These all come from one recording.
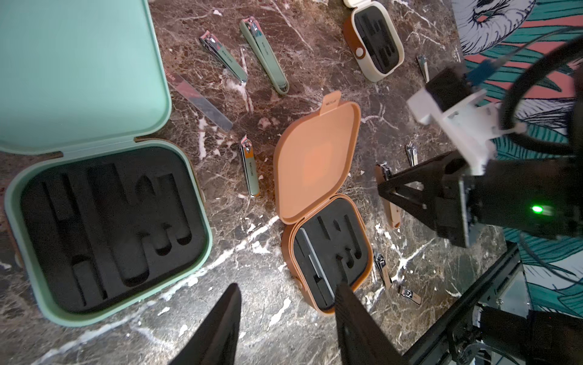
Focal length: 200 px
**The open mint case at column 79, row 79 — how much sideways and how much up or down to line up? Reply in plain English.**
Approximately 13.3 cm left and 8.1 cm up.

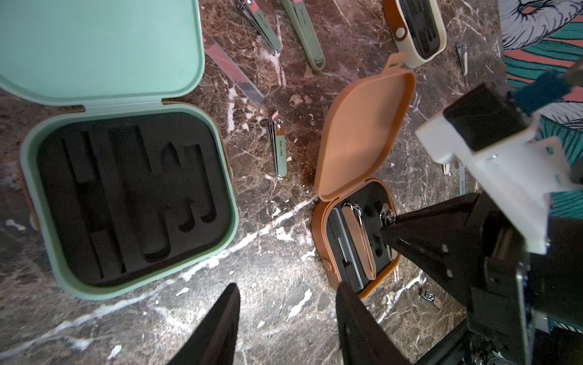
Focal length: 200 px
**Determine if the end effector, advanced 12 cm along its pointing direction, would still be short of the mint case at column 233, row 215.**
no

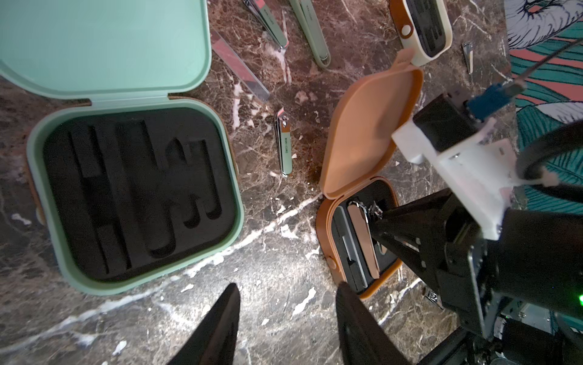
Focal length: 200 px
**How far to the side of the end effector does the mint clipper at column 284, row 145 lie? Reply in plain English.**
About 0.2 cm left.

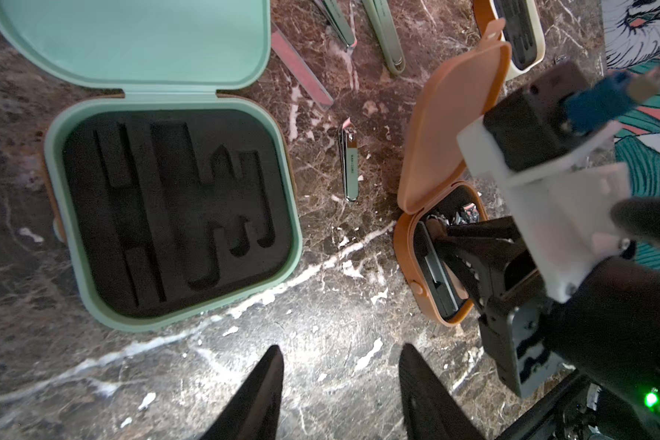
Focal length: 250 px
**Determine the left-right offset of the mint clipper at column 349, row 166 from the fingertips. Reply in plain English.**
Approximately 0.8 cm right.

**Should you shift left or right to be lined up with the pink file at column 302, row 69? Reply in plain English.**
Left, judging by the image.

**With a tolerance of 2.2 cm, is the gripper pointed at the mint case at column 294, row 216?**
no

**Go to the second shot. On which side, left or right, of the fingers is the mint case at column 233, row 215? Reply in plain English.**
My answer: left.

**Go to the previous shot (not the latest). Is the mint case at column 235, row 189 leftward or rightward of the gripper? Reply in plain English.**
My answer: left.

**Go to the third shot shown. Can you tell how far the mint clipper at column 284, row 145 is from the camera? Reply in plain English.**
It's 19.2 cm away.

